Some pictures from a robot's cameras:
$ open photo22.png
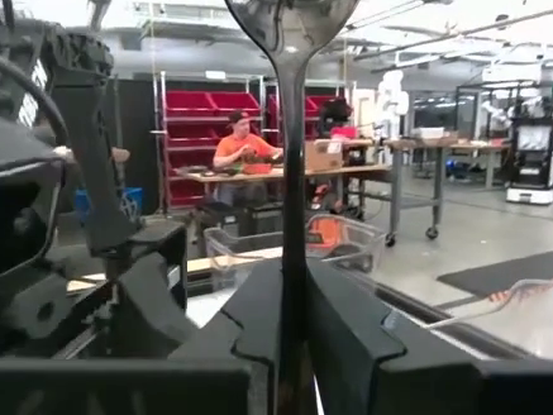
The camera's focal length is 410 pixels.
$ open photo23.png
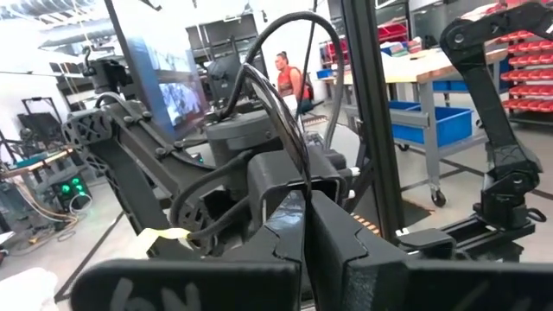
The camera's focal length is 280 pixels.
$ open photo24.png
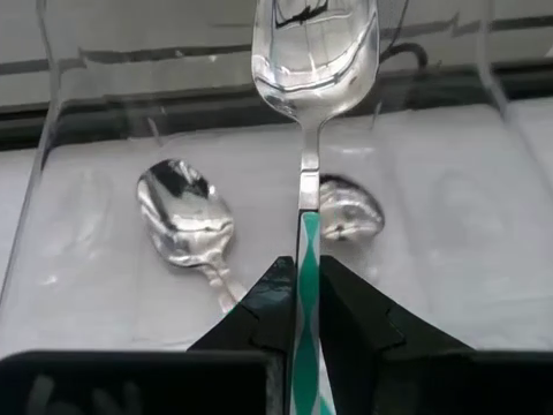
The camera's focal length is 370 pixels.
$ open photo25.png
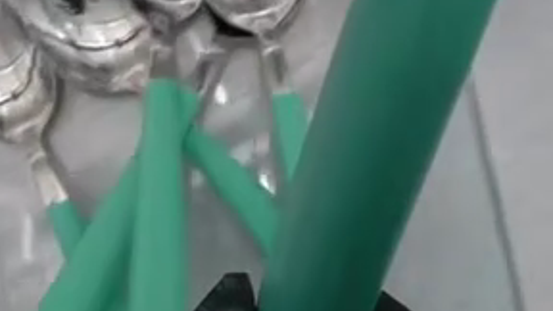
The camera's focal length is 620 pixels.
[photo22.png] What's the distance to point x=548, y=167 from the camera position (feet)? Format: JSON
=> {"result_ft": 17.1}
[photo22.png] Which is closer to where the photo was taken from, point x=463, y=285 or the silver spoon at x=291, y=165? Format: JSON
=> {"result": "silver spoon at x=291, y=165"}
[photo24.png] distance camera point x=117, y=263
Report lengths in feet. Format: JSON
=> {"result_ft": 0.6}
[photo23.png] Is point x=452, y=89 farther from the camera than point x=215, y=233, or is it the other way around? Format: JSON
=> {"result": "point x=452, y=89"}
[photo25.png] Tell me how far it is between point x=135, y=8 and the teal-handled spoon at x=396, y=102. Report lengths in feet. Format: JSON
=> {"result_ft": 0.6}
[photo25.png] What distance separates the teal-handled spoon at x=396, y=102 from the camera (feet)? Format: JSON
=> {"result_ft": 0.2}
